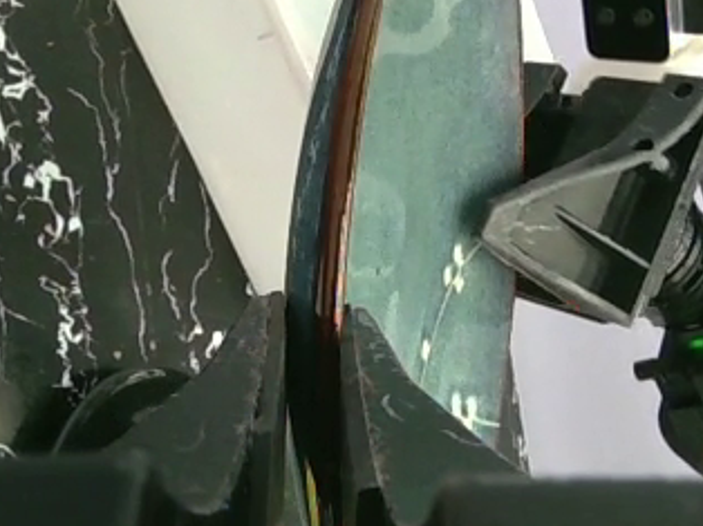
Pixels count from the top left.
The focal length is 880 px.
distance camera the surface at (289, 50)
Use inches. about 17.1 in
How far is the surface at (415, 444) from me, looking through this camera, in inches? about 3.4 in
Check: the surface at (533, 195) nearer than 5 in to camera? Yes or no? no
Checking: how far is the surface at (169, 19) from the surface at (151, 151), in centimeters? about 7.9 cm
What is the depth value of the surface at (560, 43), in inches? about 37.1 in
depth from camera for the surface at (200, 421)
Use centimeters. about 9.0 cm
